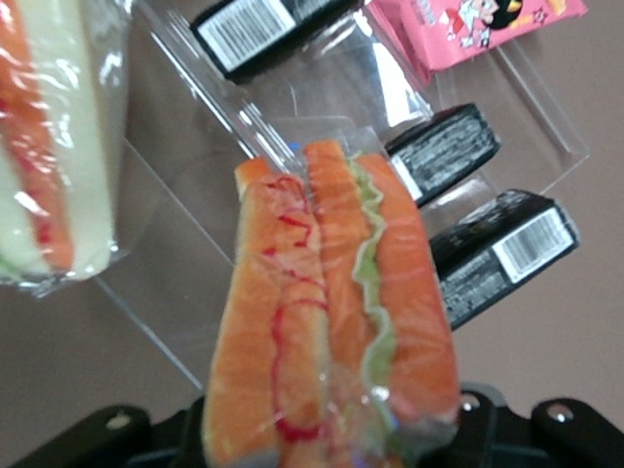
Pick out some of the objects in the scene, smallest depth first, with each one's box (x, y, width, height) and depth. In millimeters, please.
- black box: [385, 104, 115, 102]; 212 mm
- black box: [430, 190, 148, 139]; 221 mm

